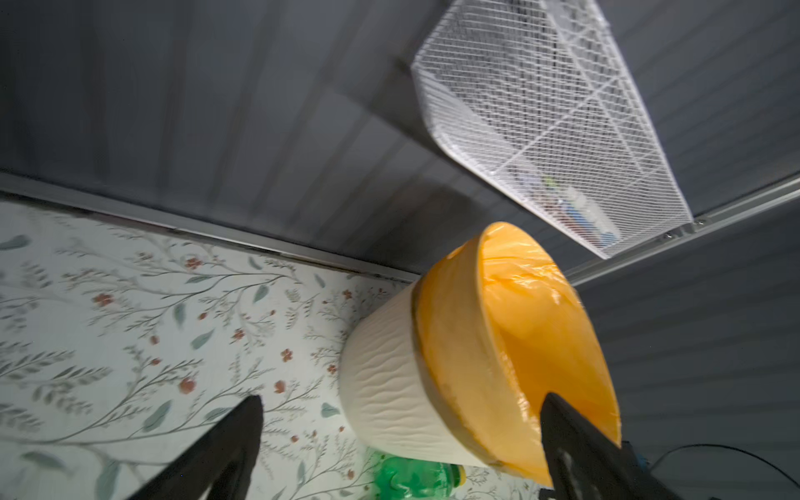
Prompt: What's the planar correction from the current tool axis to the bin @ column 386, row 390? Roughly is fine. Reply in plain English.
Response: The sideways and vertical offset from the gripper's axis to the bin @ column 386, row 390 is 1 inch to the left and 8 inches down.

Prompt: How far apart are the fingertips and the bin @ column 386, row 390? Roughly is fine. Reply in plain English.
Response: The separation between the fingertips and the bin @ column 386, row 390 measures 11 inches.

